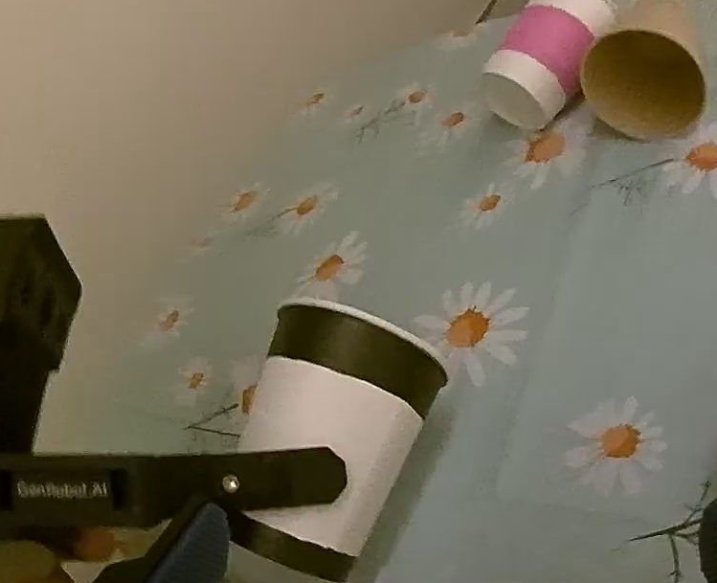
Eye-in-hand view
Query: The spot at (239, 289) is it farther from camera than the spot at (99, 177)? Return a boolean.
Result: false
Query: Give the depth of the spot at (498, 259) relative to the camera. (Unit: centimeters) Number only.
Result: 30.5
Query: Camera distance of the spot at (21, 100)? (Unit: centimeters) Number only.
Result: 66.7
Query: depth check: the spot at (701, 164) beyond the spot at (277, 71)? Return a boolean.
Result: false
